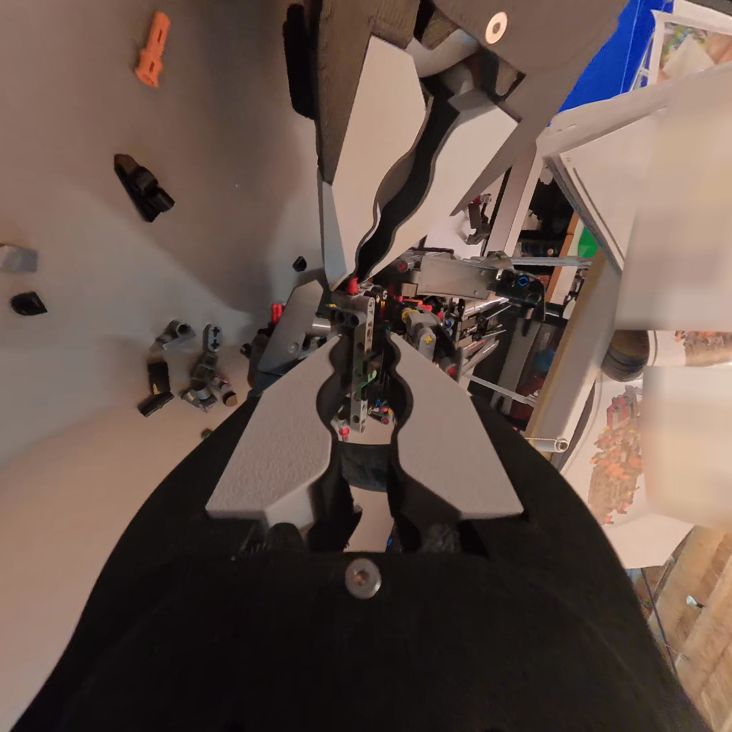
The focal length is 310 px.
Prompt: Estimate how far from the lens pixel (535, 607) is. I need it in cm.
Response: approx. 4.6 centimeters

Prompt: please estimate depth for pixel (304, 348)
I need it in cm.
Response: approx. 12.9 centimeters

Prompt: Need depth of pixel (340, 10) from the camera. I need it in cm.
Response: approx. 7.7 centimeters

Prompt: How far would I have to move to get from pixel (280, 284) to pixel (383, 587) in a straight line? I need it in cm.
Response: approx. 18.4 centimeters

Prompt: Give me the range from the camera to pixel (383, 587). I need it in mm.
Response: approx. 49 millimeters

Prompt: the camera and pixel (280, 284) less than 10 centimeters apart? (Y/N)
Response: N

